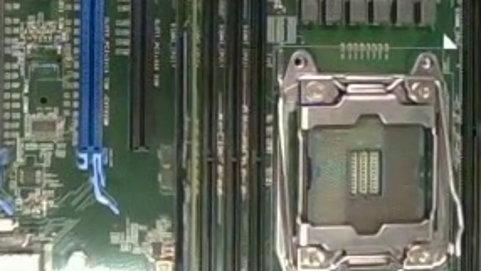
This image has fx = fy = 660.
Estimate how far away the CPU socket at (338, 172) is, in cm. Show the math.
True size: about 7.9 cm
Opposite edges: (274, 174), (452, 169)
Size in pixels = sqrt((452 - 274)^2 + (174 - 169)^2) = 178 px
Depth = focal length * true size / size in pixels = 660 * 7.9 / 178 = 29.3 cm
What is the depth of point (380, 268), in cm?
28.0
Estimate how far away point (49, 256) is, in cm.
27.2
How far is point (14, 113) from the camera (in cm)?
27.2
